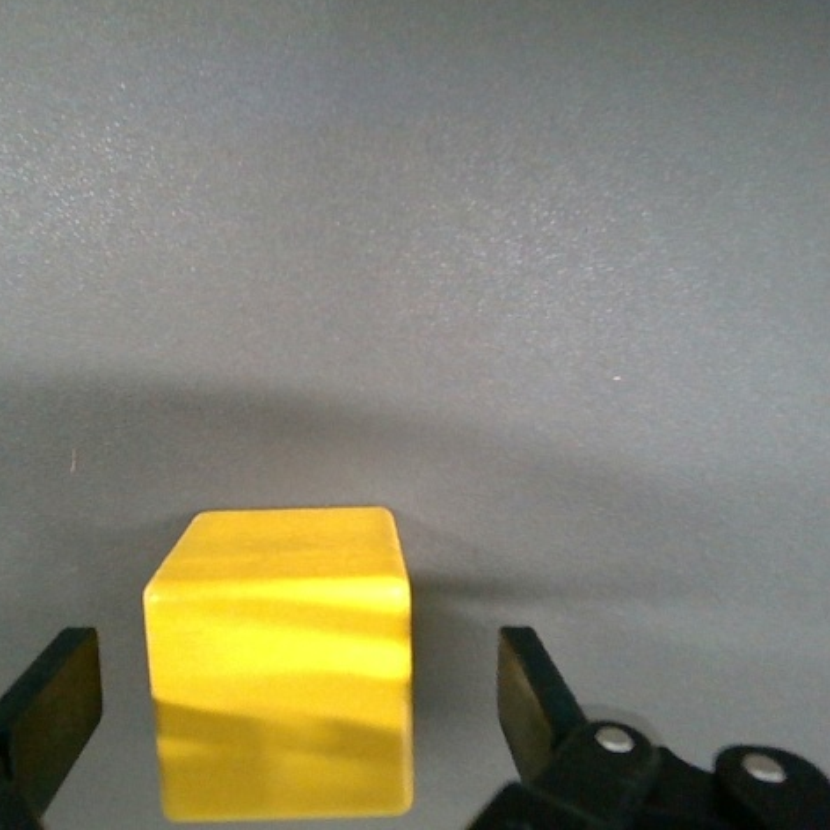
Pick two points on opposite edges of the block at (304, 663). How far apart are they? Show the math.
Physical size: about 4.8 cm
Edges: (150, 668), (410, 660)
Apparent size = sqrt((410 - 150)^2 + (668 - 660)^2) = 260 px
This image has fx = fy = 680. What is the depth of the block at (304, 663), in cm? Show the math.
Distance from the camera = focal length * physical size / apparent size = 680 * 4.8 / 260 = 12.6 cm
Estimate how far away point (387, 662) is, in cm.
12.7
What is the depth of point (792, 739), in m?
0.18
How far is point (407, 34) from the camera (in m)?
0.16
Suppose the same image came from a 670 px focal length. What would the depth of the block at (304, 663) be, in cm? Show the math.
Distance from the camera = focal length * physical size / apparent size = 670 * 4.8 / 260 = 12.4 cm
